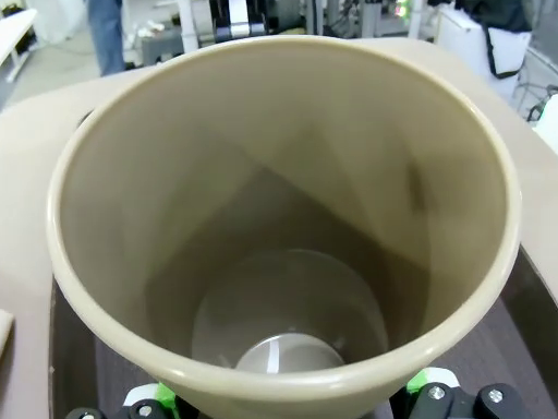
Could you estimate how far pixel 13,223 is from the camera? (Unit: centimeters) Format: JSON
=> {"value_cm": 27.2}
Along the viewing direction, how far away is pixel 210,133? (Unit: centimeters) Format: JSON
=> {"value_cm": 11.7}
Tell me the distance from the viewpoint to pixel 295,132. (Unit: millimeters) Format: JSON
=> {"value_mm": 123}
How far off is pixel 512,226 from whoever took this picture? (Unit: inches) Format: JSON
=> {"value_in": 2.6}
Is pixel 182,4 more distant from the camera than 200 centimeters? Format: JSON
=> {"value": false}
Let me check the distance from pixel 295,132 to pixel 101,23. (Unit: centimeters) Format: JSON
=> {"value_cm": 204.0}
